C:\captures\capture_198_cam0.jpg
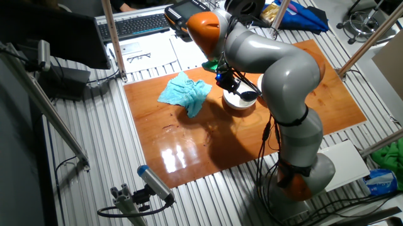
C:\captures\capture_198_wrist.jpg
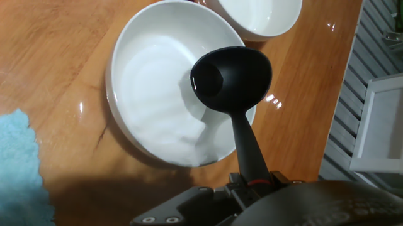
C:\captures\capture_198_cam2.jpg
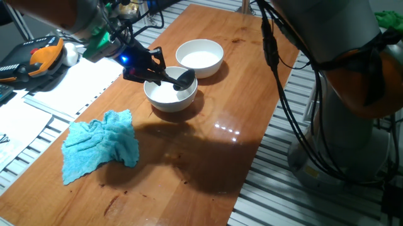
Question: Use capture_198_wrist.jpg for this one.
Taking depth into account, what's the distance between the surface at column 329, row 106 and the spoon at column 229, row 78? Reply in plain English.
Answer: Straight-line distance, the surface at column 329, row 106 to the spoon at column 229, row 78: 37.3 cm.

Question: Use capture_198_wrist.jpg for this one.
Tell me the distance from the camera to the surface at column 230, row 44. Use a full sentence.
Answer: Seen from the camera, the surface at column 230, row 44 lies at a depth of 36.1 cm.

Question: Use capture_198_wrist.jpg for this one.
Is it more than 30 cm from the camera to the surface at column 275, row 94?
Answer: Yes

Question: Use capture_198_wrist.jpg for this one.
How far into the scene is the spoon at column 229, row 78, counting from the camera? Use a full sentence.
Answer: The distance from the camera to the spoon at column 229, row 78 comes out to 28.6 cm.

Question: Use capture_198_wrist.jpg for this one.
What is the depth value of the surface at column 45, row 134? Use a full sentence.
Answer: The estimated depth of the surface at column 45, row 134 from the camera is 30.0 cm.

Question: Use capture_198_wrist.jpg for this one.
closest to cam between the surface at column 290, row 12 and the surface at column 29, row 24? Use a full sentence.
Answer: Of the two, the surface at column 290, row 12 and the surface at column 29, row 24, the one nearest the camera is the surface at column 29, row 24.

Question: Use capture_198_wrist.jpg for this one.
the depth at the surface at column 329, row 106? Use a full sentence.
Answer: The distance from the camera to the surface at column 329, row 106 comes out to 58.0 cm.

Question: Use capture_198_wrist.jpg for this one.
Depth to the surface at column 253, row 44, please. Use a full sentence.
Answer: The surface at column 253, row 44 lies at roughly 48.3 cm from the camera.

